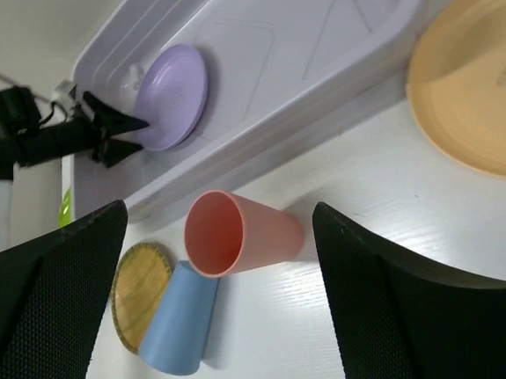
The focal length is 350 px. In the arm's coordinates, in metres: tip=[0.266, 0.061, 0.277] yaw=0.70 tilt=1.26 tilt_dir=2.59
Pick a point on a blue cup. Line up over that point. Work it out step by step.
Blue cup: at (172, 346)
Spot straight below the gripper: (414, 236)
Gap right in the image: about -0.278 m
Gap up in the image: about -0.132 m
Image right, in the arm's axes = (cos(yaw), sin(yaw)) = (cos(0.70), sin(0.70)) = (0.765, 0.644)
Image up, in the arm's axes = (-sin(yaw), cos(yaw)) = (-0.644, 0.765)
Move = gap right * image right + gap up * image up = -0.278 * (0.765, 0.644) + (-0.132) * (-0.644, 0.765) = (-0.128, -0.280) m
New position = tip + move = (0.266, 0.061) + (-0.128, -0.280) = (0.138, -0.219) m
Length of the move = sqrt((-0.128)^2 + (-0.280)^2) = 0.308 m
Lined up already (within 0.02 m)? 0.308 >= 0.02, so no
